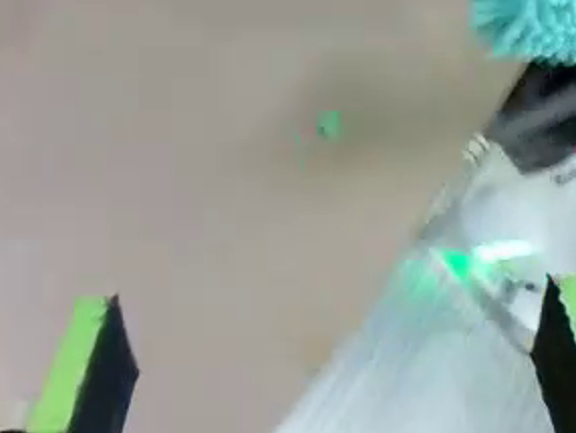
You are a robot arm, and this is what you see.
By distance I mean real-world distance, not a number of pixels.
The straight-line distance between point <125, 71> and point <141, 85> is 16 millimeters.
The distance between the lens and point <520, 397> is 926 millimeters.
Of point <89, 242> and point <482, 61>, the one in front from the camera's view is point <89, 242>.
